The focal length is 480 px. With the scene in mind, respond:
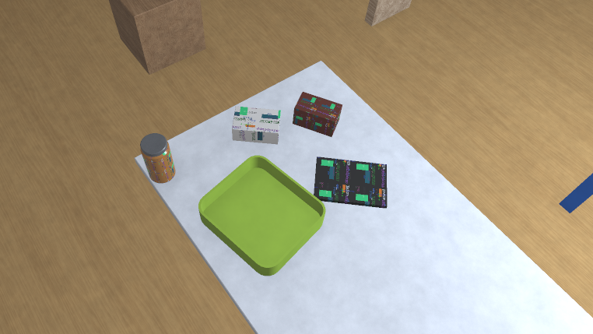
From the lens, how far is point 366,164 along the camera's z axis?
1.423 meters

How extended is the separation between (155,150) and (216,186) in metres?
0.187

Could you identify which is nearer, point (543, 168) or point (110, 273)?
point (110, 273)

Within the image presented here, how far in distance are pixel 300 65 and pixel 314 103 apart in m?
1.428

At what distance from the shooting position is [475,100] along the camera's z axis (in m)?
2.772

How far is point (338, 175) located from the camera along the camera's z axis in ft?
4.576

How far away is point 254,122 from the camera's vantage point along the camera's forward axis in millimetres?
1423

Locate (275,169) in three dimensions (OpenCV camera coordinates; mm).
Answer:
(-60, 7, 1348)

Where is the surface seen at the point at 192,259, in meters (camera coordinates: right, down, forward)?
(-0.463, 0.413, 2.121)

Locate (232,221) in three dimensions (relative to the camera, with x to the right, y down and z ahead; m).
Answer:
(-0.175, 0.148, 1.300)

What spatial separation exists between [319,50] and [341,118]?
147.6cm

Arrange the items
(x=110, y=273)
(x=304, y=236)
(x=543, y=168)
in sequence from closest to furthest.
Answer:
(x=304, y=236), (x=110, y=273), (x=543, y=168)

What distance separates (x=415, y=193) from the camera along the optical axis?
1.396 meters

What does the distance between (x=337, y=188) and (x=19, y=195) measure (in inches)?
65.58

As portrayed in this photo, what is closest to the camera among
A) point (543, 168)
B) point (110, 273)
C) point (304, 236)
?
point (304, 236)

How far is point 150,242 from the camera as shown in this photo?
84.66 inches

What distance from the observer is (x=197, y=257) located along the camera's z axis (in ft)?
6.984

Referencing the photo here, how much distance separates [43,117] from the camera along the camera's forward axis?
2485mm

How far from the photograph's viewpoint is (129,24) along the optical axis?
2.501 meters

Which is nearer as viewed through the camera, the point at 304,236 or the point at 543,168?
the point at 304,236

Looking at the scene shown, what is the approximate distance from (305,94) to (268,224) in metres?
0.426

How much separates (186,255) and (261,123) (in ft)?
3.156
